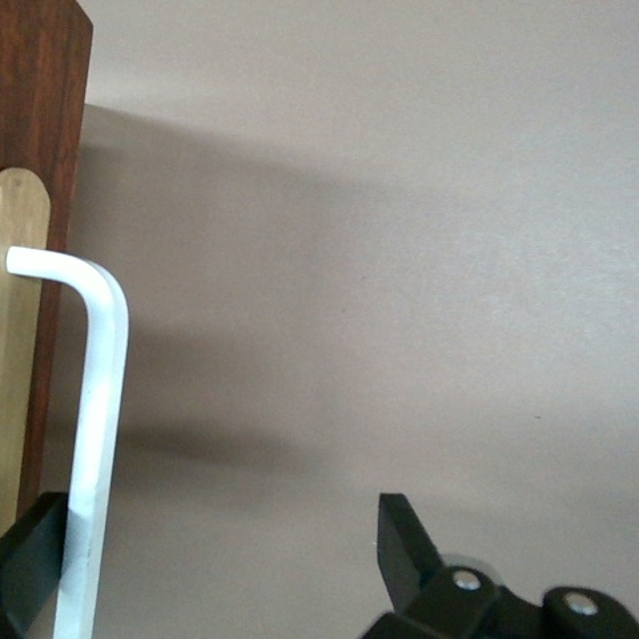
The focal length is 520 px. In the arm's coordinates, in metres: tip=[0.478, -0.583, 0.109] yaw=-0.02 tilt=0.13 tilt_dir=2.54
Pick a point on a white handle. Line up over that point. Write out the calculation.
White handle: pixel (91, 439)
Spot straight below the gripper: (264, 435)
Offset right in the image ≈ -0.031 m
Offset up in the image ≈ 0.032 m
Image right, in the arm's axes = (cos(yaw), sin(yaw)) = (cos(-0.02), sin(-0.02)) = (1.000, -0.020)
Image up, in the arm's axes = (-sin(yaw), cos(yaw)) = (0.020, 1.000)
Move = offset right * image right + offset up * image up = -0.031 * (1.000, -0.020) + 0.032 * (0.020, 1.000) = (-0.030, 0.033) m
New position = tip + move = (0.478, -0.583) + (-0.030, 0.033) = (0.448, -0.550) m
Length of the move = sqrt((-0.030)^2 + 0.033^2) = 0.045 m
Lined up before moving (within 0.02 m)? 0.045 >= 0.02, so no
